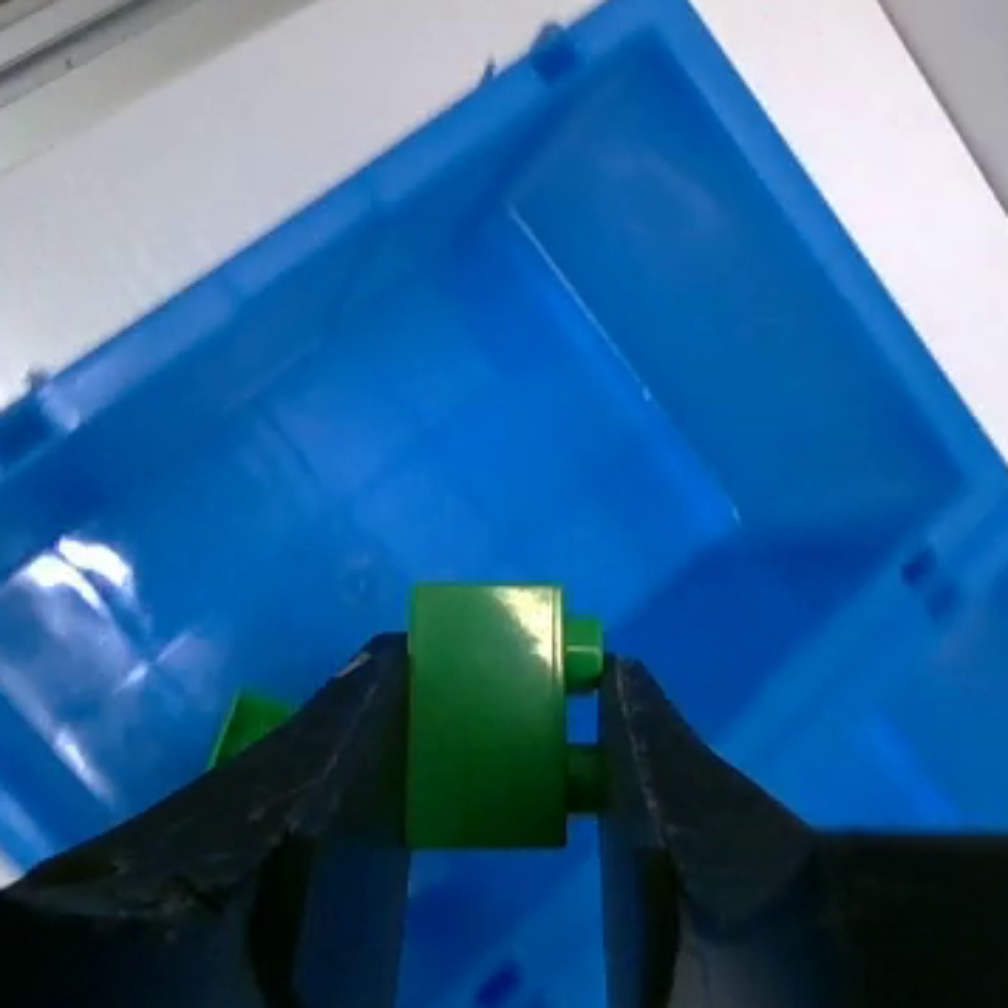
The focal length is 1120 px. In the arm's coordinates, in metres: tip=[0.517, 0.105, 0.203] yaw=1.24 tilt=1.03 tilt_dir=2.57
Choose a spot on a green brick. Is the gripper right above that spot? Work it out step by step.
Green brick: at (485, 754)
Spot straight below the gripper: (506, 675)
Gap right in the image ≈ -0.006 m
Gap up in the image ≈ -0.010 m
Image right, in the arm's axes = (cos(yaw), sin(yaw)) = (cos(1.24), sin(1.24)) = (0.325, 0.946)
Image up, in the arm's axes = (-sin(yaw), cos(yaw)) = (-0.946, 0.325)
Move = gap right · image right + gap up · image up = -0.006 · (0.325, 0.946) + (-0.010) · (-0.946, 0.325) = (0.008, -0.009) m
Goal = tip + move = (0.517, 0.105) + (0.008, -0.009) = (0.525, 0.096) m
Distance to move = √(0.008² + (-0.009)²) = 0.012 m
Lined up (within 0.02 m)? 0.012 < 0.02, so yes
